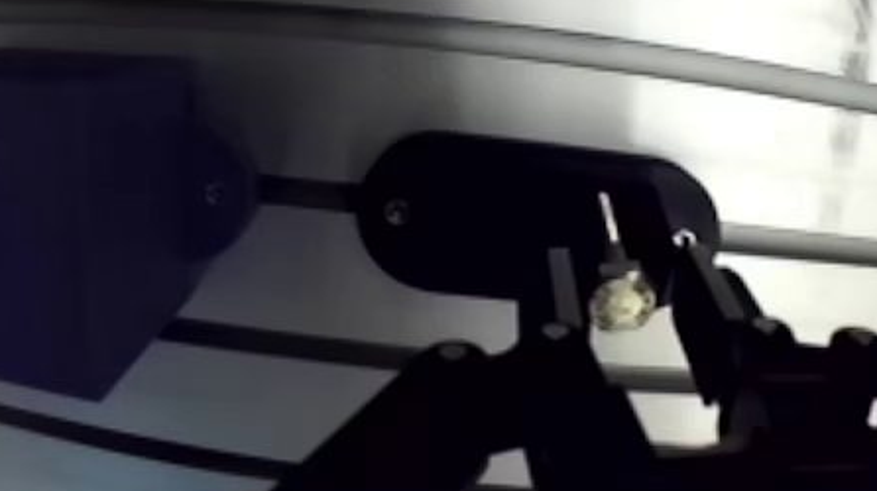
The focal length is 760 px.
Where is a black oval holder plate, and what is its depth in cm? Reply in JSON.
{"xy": [474, 201], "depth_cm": 20.7}
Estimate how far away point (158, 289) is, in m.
0.192
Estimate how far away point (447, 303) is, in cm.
22.7
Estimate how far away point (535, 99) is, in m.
0.212
